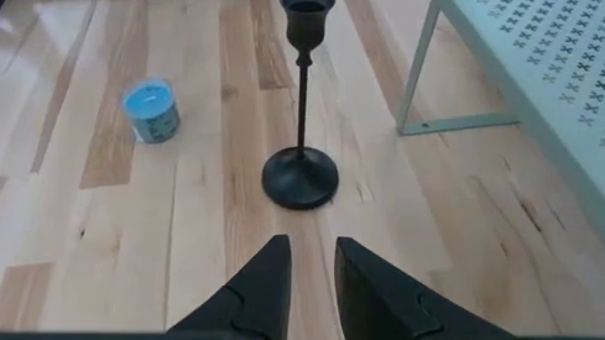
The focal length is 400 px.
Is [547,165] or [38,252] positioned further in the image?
[547,165]

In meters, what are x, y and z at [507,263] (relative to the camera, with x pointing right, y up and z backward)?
(0.157, -0.072, -0.317)

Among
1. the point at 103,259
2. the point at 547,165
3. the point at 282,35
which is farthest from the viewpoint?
the point at 282,35

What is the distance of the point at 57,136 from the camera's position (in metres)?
0.393

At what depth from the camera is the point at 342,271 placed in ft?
0.303

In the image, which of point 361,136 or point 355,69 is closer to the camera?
point 361,136

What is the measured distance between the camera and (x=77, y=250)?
31.3 centimetres

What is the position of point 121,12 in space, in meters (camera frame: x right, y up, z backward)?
(-0.249, 0.217, -0.545)

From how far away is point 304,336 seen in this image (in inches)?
10.86

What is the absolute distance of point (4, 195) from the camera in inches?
13.57

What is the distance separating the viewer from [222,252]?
12.42 inches

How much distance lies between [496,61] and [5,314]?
0.368 metres

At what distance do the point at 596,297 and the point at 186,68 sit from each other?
0.441m

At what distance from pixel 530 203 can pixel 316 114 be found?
8.28 inches

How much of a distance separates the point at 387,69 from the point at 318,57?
8.1cm

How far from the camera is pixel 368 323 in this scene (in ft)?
0.253

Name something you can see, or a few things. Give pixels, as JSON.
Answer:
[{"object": "black candle holder", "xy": [301, 106]}]

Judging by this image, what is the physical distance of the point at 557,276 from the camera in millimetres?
311
